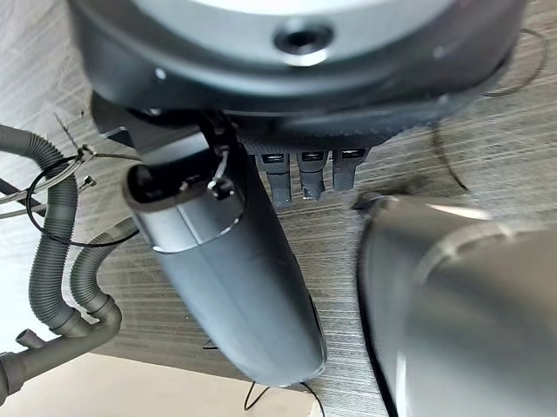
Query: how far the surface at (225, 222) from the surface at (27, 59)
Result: 170.5 cm
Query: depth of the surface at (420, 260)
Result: 19.1 cm
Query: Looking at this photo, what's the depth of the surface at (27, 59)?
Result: 115.6 cm
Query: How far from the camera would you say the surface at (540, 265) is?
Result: 13.3 cm
